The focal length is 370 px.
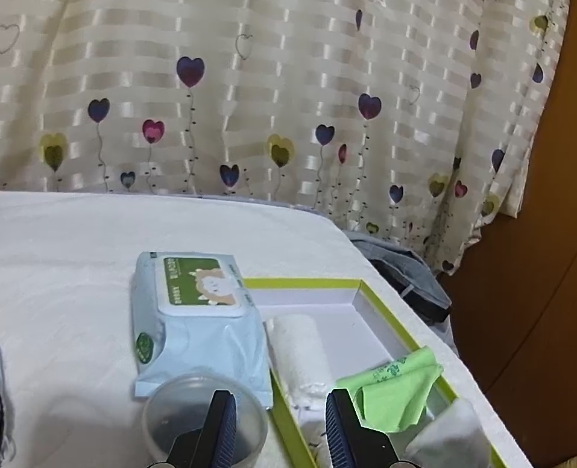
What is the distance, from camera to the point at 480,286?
3.393 ft

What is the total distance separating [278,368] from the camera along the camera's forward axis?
0.29 m

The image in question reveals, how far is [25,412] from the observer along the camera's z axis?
0.19 metres

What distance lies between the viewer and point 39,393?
212 mm

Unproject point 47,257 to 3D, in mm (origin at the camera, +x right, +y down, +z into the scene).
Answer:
(-272, 15, 359)

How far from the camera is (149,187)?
2.421ft

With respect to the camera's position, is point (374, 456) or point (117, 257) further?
point (117, 257)

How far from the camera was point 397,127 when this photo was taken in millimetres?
875

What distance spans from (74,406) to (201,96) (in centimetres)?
62.9

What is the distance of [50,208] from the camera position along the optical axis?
0.46 meters

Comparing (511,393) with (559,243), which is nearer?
(559,243)

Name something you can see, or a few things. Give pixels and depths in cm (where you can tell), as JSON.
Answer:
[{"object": "lime-rimmed white box", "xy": [356, 329], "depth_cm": 38.3}, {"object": "green cloth", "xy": [394, 386], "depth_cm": 27.7}, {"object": "clear-lidded dark jar", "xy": [173, 415]}, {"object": "white roll", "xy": [298, 353], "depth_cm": 29.0}, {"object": "folded white cloth", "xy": [454, 438], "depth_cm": 21.1}]

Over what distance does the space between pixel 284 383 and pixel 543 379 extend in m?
0.91

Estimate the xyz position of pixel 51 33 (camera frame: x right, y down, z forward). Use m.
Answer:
(-0.396, -0.374, 0.482)

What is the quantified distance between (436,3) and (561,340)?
90.1cm

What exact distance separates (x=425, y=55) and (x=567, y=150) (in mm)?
455

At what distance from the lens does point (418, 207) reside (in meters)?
1.01

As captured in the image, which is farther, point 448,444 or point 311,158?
point 311,158
